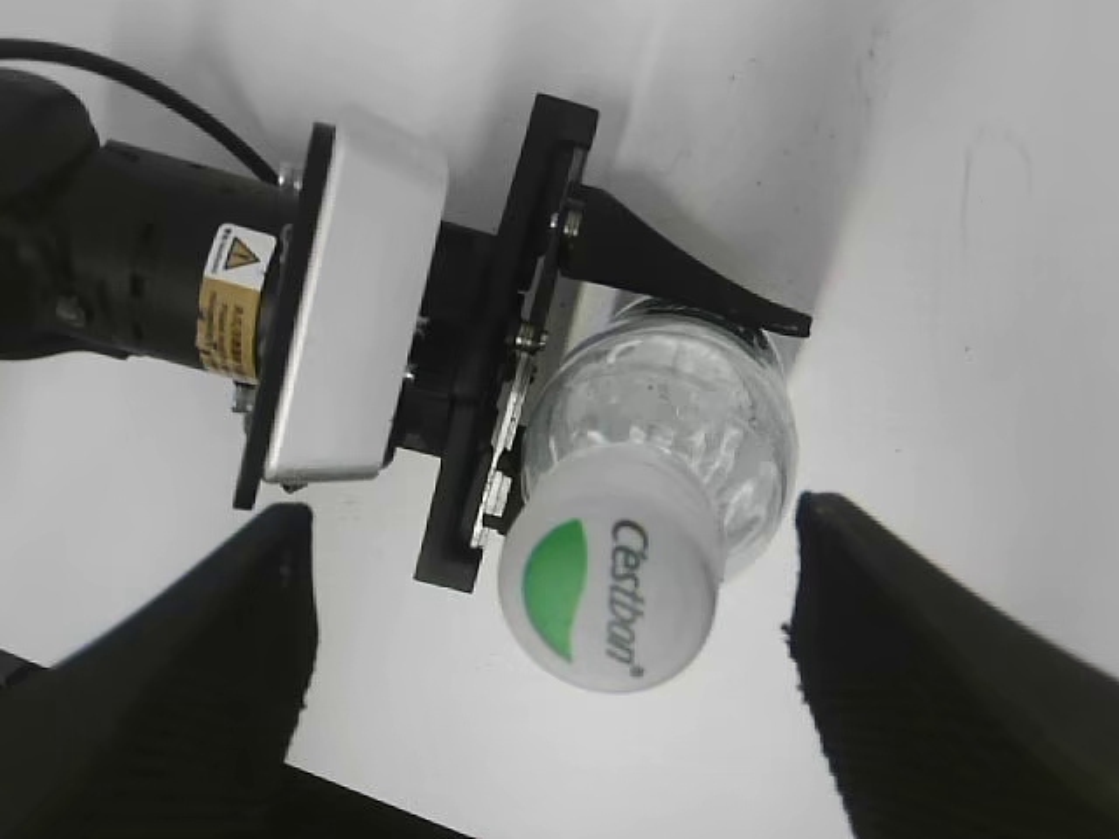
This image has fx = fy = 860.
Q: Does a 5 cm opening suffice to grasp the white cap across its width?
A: yes
